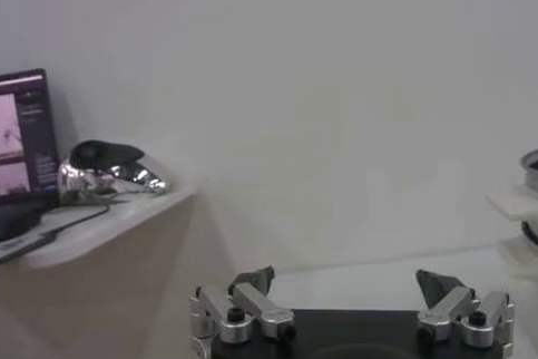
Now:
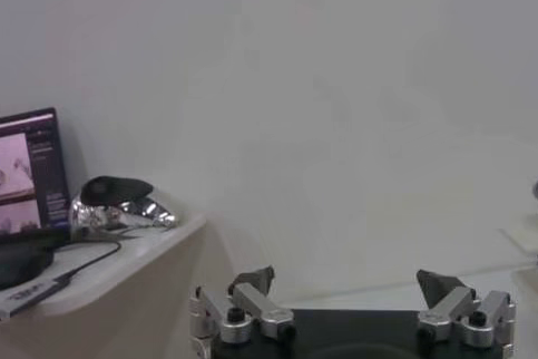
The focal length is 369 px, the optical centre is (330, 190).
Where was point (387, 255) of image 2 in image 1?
[376, 230]
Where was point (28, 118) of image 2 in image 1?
[17, 79]
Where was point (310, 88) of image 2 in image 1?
[305, 59]
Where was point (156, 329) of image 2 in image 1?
[145, 296]
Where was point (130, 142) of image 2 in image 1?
[122, 107]
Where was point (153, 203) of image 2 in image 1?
[144, 169]
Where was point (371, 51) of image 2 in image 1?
[368, 24]
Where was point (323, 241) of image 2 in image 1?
[313, 214]
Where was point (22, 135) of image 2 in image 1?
[11, 96]
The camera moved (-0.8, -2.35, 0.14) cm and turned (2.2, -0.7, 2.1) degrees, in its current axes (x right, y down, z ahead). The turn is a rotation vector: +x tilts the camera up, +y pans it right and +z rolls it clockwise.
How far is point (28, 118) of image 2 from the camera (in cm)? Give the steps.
Match in image 1: (17, 79)
Lens distortion: small
Without the rotation = (17, 79) rotated by (-2.2, 0.7, -2.1) degrees = (24, 106)
Disparity in y = 106 - 118 = -12 px
Pixels from centre = 106 - 190 = -84 px
Depth = (focal length * move down - pixels from centre * move ahead) / disparity = (369 * (-2.35) - (-84) * 0.14) / (-12) = (-867.15 - (-11.76)) / (-12) = -855.39 / (-12) = 71.3 cm
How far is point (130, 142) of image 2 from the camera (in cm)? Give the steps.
Match in image 1: (122, 107)
Lens distortion: small
Without the rotation = (122, 107) rotated by (-2.2, 0.7, -2.1) degrees = (127, 130)
Disparity in y = 130 - 142 = -12 px
Pixels from centre = 130 - 190 = -60 px
Depth = (focal length * move down - pixels from centre * move ahead) / disparity = (369 * (-2.35) - (-60) * 0.14) / (-12) = (-867.15 - (-8.4)) / (-12) = -858.75 / (-12) = 71.6 cm
